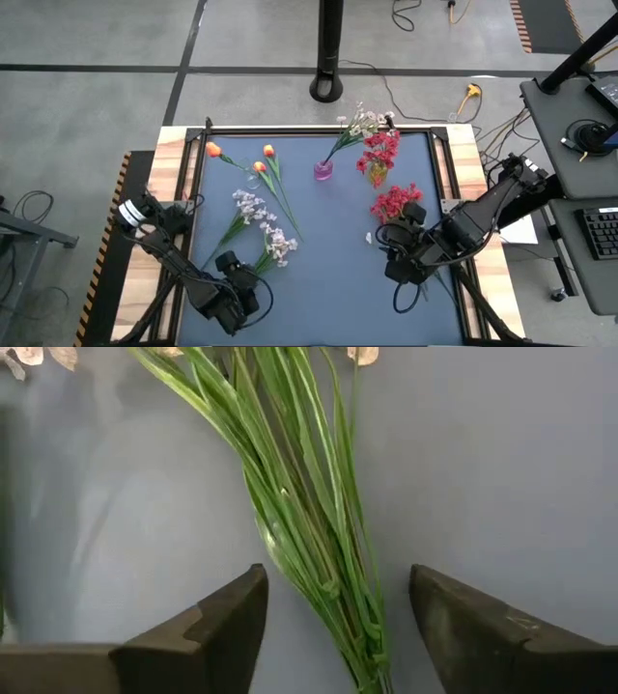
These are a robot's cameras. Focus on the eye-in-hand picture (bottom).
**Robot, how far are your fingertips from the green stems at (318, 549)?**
1.5 cm

